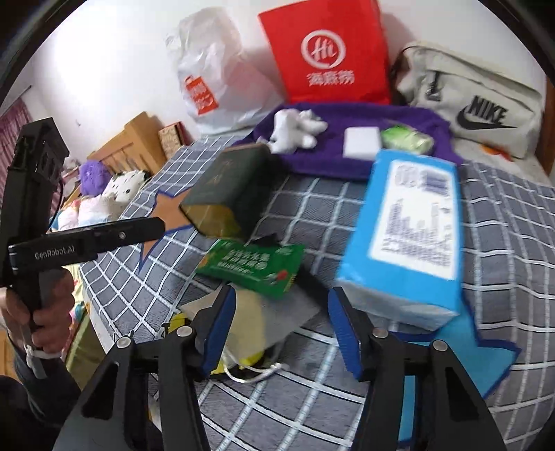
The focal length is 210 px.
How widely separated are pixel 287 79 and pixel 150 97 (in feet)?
2.31

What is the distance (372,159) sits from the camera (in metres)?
0.24

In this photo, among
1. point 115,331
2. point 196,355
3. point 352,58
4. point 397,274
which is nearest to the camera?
point 196,355

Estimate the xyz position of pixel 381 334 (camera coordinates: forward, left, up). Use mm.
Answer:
(72, -39, -39)

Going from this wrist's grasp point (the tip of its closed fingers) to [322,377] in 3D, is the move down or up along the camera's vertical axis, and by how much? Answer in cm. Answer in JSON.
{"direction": "down", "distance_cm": 7.3}

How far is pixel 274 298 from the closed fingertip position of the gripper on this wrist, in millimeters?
40

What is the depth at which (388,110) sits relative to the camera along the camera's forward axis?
0.32 meters

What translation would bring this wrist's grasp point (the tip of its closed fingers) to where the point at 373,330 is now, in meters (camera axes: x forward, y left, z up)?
(-0.055, -0.036, -0.001)

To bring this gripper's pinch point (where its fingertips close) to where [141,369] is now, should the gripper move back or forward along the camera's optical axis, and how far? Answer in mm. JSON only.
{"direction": "back", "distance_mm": 71}

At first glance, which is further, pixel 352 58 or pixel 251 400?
pixel 352 58

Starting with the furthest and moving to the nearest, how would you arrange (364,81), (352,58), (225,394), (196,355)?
1. (364,81)
2. (352,58)
3. (225,394)
4. (196,355)

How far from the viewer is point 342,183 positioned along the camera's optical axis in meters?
0.27

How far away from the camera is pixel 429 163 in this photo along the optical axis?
0.17m

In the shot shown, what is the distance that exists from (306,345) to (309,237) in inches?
4.39

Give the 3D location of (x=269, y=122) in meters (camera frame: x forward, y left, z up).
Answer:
(0.391, 0.026, 0.232)

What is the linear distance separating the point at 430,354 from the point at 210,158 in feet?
1.55

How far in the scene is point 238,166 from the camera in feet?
0.79

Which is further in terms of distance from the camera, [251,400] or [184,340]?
[251,400]

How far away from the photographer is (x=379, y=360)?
0.06 meters

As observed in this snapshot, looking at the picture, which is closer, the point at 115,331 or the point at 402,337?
the point at 402,337

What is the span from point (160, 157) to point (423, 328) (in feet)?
3.58

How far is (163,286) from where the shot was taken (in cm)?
23.7

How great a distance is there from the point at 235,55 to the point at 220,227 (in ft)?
1.28

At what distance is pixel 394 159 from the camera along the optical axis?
181 millimetres

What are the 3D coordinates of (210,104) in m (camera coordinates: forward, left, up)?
(0.399, 0.163, 0.297)

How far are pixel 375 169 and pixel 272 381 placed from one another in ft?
0.69

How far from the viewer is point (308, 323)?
170 millimetres
